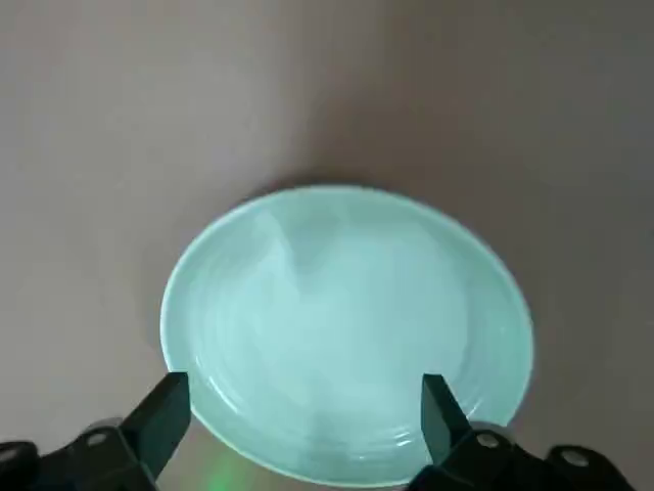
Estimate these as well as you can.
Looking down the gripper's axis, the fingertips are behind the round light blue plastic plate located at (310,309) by seven centimetres.
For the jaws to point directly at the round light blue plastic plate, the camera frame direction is up.
